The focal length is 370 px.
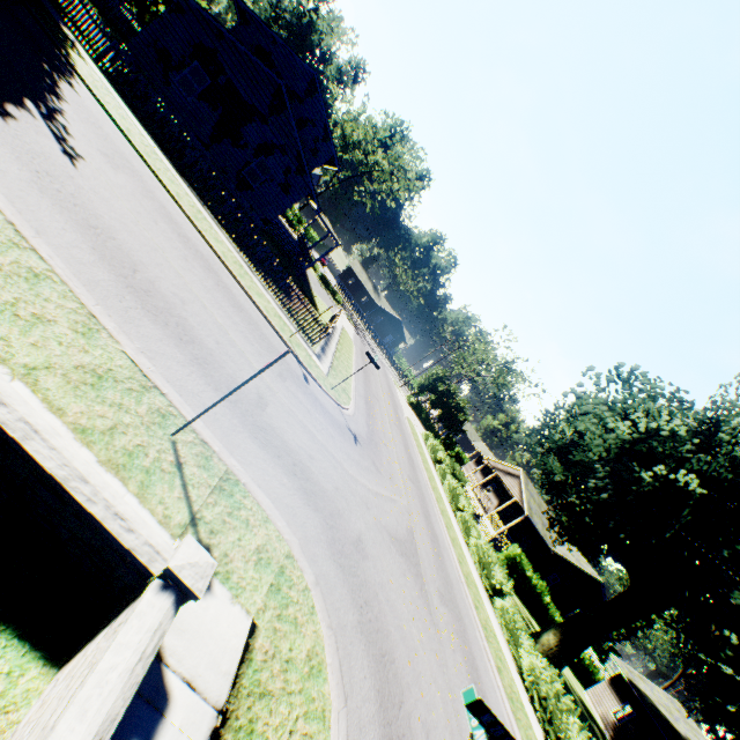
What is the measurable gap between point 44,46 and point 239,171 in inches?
418

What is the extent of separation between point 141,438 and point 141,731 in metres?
3.22

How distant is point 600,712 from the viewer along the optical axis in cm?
2811

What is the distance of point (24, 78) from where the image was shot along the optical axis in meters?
9.08

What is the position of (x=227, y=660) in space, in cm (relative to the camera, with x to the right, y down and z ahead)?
(-168, 341, 434)

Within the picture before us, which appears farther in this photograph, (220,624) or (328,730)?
(328,730)

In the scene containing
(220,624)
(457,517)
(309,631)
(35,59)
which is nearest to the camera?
(220,624)

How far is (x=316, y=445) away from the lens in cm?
1124

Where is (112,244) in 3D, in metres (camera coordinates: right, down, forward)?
(-5.54, -2.70, 7.97)

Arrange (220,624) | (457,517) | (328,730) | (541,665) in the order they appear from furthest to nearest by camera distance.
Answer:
(457,517) → (541,665) → (328,730) → (220,624)

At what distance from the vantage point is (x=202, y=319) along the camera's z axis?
31.6ft

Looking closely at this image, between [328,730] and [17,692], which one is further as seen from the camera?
[328,730]

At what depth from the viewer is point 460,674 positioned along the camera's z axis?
1038cm

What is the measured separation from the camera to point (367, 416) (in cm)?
2084

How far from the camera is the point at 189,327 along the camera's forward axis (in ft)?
28.6

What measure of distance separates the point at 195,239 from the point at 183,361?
24.5 feet

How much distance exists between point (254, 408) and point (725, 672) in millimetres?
20180

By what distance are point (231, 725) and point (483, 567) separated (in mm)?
20417

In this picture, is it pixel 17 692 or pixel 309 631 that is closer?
pixel 17 692

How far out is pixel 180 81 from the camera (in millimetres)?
26703

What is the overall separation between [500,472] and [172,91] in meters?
41.2

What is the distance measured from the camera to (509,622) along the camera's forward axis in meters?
17.6

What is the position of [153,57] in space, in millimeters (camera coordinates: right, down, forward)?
(-10876, -15691, 18562)
